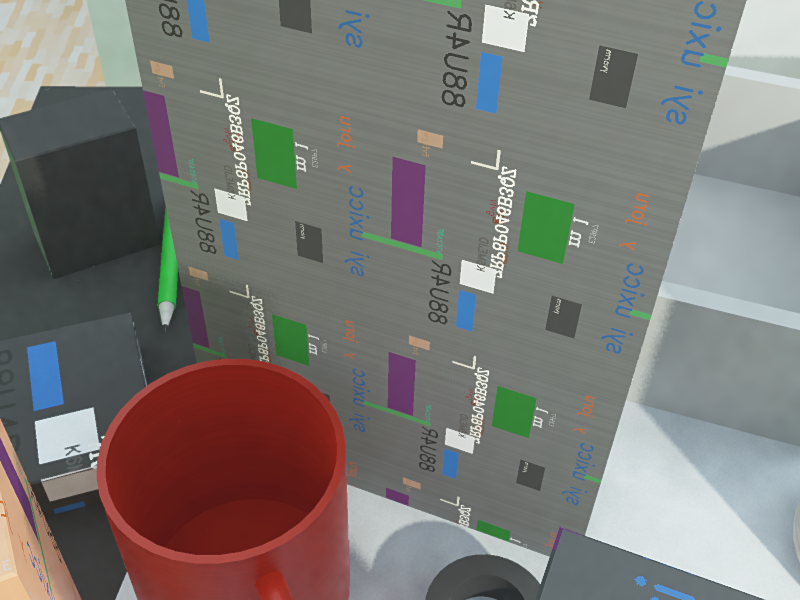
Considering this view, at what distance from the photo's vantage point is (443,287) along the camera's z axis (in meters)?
0.337

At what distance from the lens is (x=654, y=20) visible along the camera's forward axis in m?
0.243

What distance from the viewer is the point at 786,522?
443mm

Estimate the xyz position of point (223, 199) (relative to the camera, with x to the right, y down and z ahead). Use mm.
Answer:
(-63, -36, 350)

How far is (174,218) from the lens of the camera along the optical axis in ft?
1.206

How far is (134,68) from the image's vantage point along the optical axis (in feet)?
2.821

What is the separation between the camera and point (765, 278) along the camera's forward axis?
0.547m

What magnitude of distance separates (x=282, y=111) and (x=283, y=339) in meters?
0.112

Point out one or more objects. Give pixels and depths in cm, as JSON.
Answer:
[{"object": "box", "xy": [81, 181], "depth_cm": 50.6}]

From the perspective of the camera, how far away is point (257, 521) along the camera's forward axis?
43.3 centimetres

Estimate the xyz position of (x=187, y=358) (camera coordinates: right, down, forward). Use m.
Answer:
(-0.109, 0.030, 0.503)

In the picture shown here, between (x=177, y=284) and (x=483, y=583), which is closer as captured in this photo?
(x=483, y=583)

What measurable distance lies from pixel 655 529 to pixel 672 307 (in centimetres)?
9.9

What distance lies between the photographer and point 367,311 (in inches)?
14.23

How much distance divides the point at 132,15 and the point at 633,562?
222 mm

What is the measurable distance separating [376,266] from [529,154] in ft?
0.261

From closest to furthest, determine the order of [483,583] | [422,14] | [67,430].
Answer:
1. [422,14]
2. [483,583]
3. [67,430]

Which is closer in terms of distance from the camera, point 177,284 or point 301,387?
point 301,387
